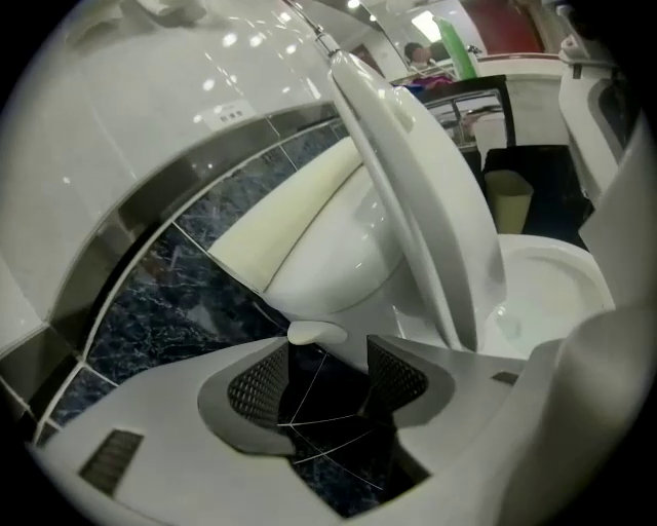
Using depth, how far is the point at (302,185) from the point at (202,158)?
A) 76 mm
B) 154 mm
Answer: B
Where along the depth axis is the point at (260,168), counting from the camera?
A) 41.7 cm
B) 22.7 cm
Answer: B
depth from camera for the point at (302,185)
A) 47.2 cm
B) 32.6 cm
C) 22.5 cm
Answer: C
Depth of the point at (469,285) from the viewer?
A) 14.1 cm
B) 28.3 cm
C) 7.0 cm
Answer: C
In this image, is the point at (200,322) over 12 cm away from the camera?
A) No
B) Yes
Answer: B
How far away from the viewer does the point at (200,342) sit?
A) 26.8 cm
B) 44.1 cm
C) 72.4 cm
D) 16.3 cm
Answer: D
